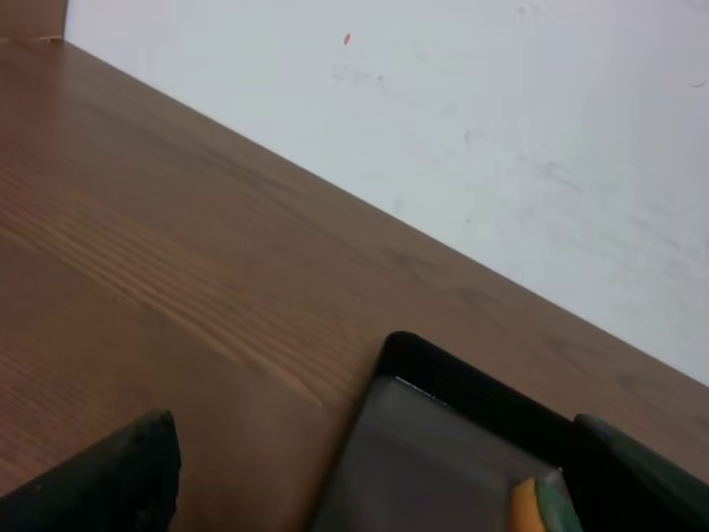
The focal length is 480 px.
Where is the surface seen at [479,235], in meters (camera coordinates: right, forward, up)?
(0.155, 0.589, 0.038)

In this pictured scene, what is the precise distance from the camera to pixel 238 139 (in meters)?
0.599

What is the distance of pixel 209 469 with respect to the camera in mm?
250

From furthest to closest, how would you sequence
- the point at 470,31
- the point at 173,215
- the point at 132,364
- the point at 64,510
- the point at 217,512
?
the point at 470,31, the point at 173,215, the point at 132,364, the point at 217,512, the point at 64,510

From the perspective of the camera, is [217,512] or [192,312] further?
[192,312]

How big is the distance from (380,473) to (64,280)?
0.234 meters

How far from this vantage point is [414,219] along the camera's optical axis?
601 mm

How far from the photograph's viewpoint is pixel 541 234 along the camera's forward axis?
22.46 inches

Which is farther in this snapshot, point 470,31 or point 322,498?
point 470,31

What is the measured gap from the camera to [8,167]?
0.380 m

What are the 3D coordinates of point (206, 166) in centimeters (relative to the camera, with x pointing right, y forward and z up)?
(-15.5, 51.0, 10.5)

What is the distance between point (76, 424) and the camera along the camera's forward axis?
0.792 ft

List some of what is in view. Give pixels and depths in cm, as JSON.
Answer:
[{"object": "sponge", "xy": [533, 507], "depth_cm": 29.3}]

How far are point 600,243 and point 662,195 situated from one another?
3.24 inches

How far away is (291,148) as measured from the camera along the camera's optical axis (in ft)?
1.959

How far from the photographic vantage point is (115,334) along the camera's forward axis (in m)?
0.295

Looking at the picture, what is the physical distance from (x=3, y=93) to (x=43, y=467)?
40.3cm

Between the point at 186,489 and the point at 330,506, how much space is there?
7.5cm
